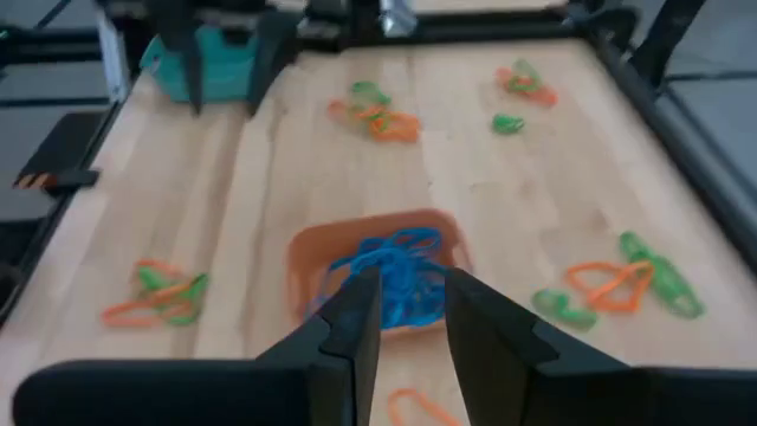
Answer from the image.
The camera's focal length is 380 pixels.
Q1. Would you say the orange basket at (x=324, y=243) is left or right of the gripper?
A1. left

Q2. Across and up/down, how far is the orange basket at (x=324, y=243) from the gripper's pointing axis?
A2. 0.064m to the left, 0.096m down

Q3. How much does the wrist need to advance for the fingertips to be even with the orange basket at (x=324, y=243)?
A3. 0.233m

